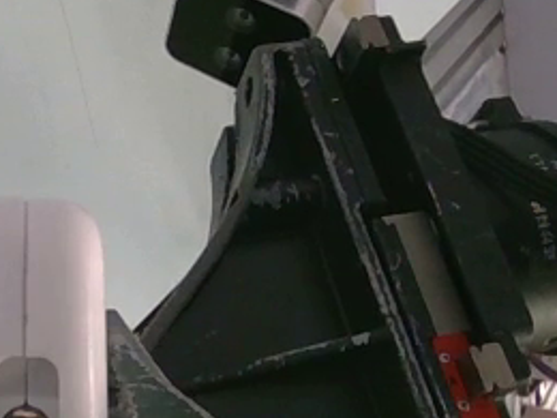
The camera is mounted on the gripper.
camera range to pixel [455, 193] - 21.8 centimeters
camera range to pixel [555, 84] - 84.3 centimeters
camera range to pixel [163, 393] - 10.4 centimeters
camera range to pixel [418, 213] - 21.8 centimeters
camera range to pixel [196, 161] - 47.1 centimeters
